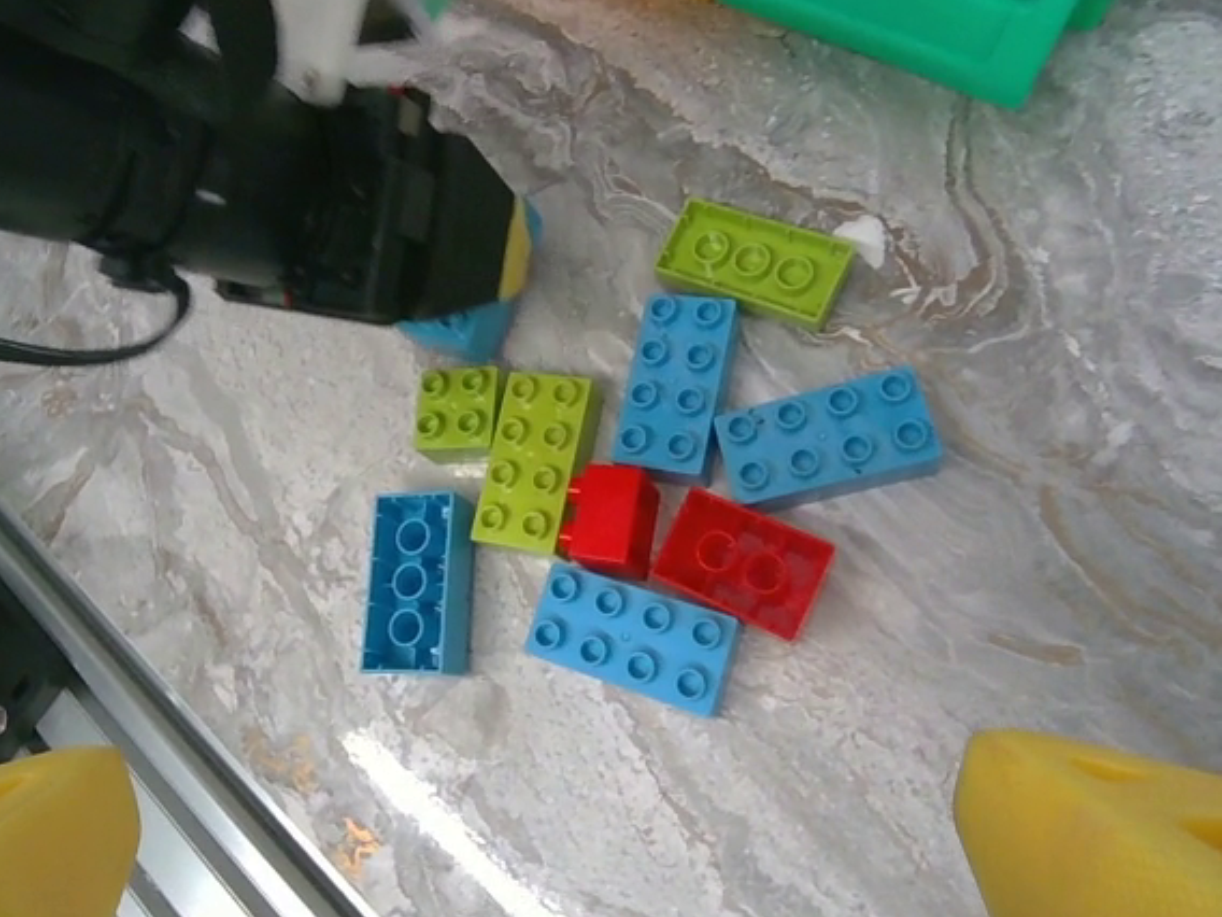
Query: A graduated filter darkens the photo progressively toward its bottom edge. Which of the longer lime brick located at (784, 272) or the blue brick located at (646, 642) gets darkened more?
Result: the blue brick
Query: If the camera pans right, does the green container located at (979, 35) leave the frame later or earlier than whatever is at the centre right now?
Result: later
